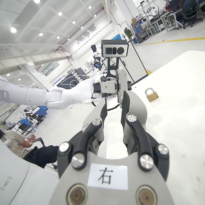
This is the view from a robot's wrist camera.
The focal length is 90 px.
Identify the one closer to the camera: the brass padlock seen at (151, 95) or point (142, 84).
=> brass padlock seen at (151, 95)
How far into the scene is point (84, 54), counting from the camera, in m? Round it. Digits only.
=> 6.3
Please report the distance between the lens and point (63, 39). I need it in m. Round it. Digits only.
=> 6.1
How far off is point (137, 19) from whoever took this picture, in m? Round it. Digits only.
=> 4.6
What's the distance to point (23, 23) from the camera position, in m? Round it. Digits only.
=> 2.9
Given point (183, 119) and point (202, 164), return the one closer to the camera.
=> point (202, 164)
